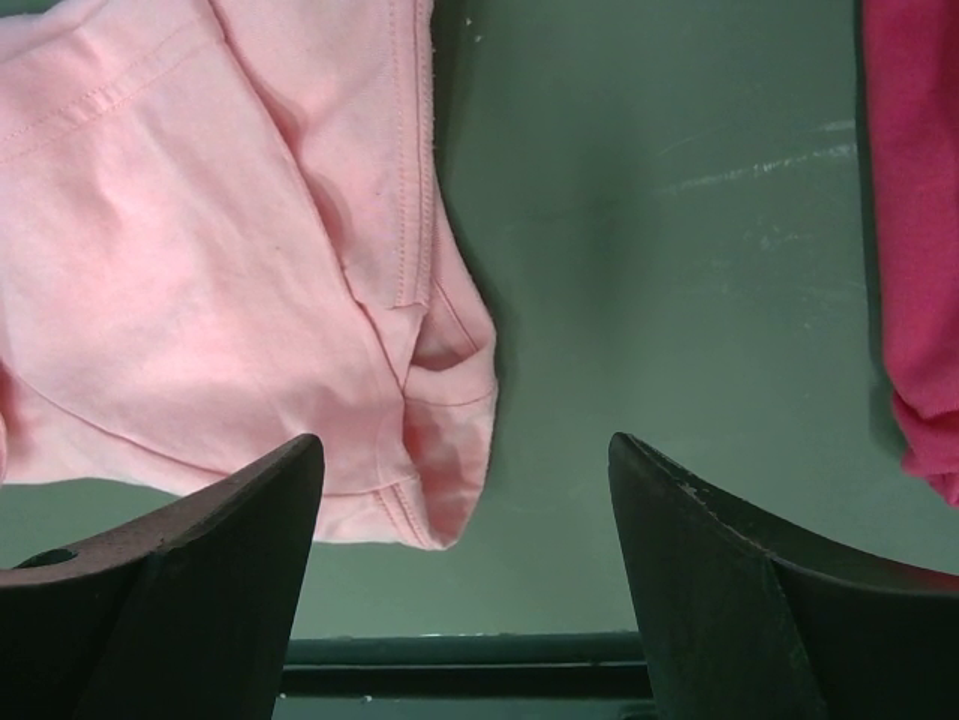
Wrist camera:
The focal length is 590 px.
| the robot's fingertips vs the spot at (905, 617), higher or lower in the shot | higher |
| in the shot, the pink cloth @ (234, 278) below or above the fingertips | above |
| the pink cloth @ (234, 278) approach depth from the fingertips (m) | 0.08 |
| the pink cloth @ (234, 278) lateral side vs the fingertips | left |
